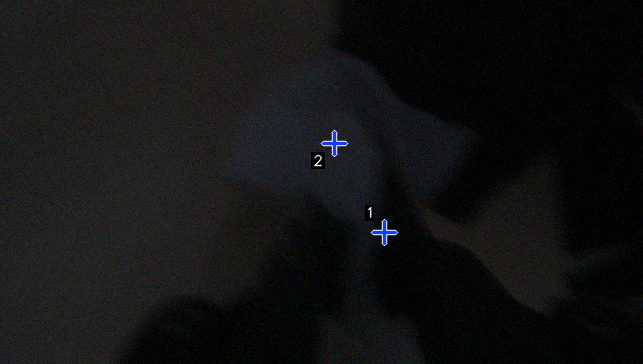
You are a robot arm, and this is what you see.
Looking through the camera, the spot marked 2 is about nine centimetres away.
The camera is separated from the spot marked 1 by eight centimetres.
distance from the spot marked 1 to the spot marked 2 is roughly three centimetres
